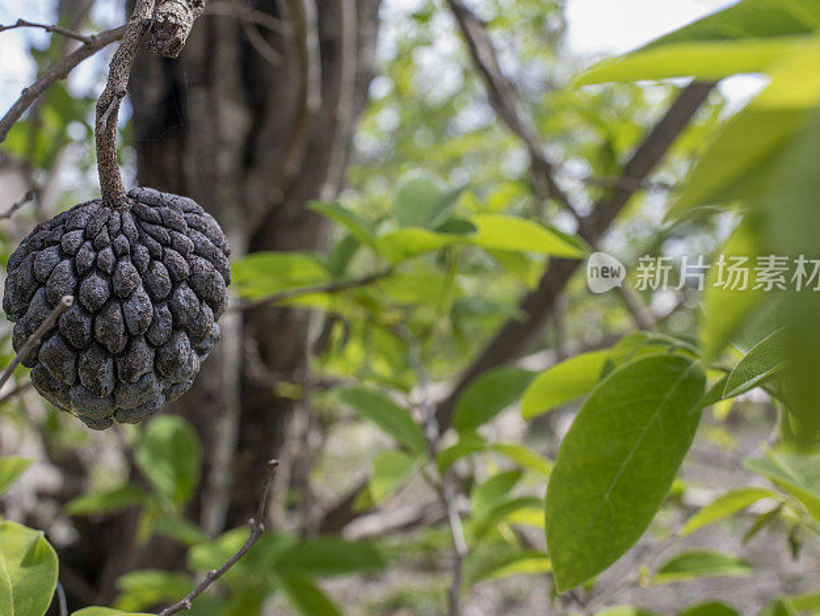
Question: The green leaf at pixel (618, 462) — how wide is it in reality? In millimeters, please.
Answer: 41

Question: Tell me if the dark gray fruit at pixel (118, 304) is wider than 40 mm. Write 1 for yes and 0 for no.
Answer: 1

